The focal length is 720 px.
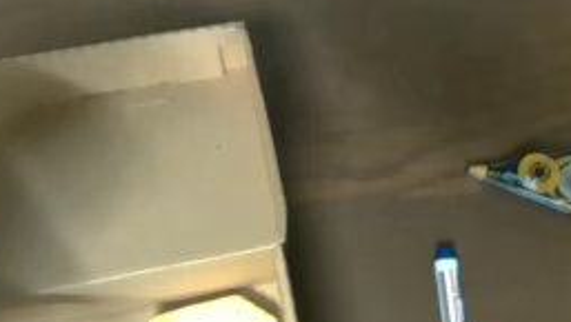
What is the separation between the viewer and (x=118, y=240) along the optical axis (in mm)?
416

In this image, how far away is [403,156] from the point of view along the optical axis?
20.67 inches

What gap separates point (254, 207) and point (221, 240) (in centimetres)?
2.7

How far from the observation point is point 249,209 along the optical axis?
420 mm

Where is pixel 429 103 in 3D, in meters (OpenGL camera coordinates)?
(0.109, 0.044, -0.537)

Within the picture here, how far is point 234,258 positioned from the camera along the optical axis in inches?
16.18

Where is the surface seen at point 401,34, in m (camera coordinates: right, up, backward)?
(0.091, 0.100, -0.556)

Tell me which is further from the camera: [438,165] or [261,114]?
[438,165]

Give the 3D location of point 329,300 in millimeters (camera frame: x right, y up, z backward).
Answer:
(30, -92, -494)

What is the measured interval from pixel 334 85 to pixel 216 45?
0.114 metres

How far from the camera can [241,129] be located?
17.75 inches

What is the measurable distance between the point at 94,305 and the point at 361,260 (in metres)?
0.175

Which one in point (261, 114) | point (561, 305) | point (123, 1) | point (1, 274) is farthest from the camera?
point (123, 1)

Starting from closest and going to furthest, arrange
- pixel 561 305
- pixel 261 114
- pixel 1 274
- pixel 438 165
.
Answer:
pixel 1 274 < pixel 261 114 < pixel 561 305 < pixel 438 165

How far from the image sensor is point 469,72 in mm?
544

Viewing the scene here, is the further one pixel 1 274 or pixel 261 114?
pixel 261 114

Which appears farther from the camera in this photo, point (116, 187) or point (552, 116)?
point (552, 116)

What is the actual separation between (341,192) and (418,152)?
64 millimetres

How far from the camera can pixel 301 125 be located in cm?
53.4

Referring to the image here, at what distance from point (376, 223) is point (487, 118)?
0.382 ft

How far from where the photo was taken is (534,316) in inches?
19.23

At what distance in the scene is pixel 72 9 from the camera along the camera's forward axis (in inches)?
22.32

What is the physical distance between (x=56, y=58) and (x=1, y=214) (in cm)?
9.7
